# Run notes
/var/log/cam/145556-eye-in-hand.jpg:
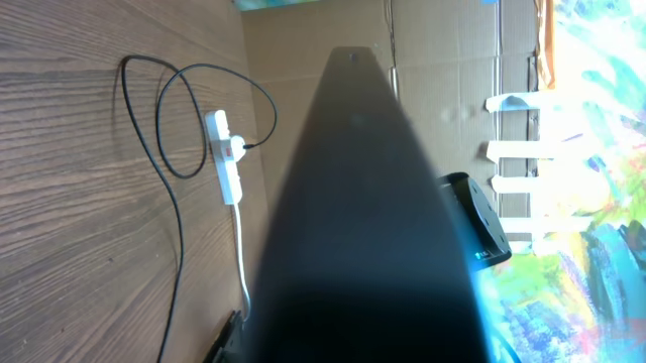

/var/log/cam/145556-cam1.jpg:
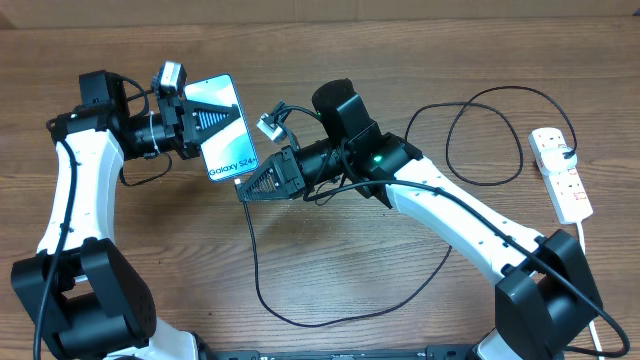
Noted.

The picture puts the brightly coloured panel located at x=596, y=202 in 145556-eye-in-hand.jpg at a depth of 102.1cm.
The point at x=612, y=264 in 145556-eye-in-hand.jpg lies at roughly 106.0cm from the camera.
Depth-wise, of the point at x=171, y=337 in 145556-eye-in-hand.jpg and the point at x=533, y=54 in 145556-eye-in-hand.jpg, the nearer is the point at x=171, y=337 in 145556-eye-in-hand.jpg.
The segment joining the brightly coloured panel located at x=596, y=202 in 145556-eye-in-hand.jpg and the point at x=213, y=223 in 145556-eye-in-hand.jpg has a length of 113.8cm.
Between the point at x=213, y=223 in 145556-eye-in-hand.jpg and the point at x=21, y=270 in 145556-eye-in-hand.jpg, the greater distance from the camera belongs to the point at x=213, y=223 in 145556-eye-in-hand.jpg.
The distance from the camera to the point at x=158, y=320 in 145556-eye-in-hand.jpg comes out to 46.0cm.
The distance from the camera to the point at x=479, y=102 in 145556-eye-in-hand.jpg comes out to 98.2cm.
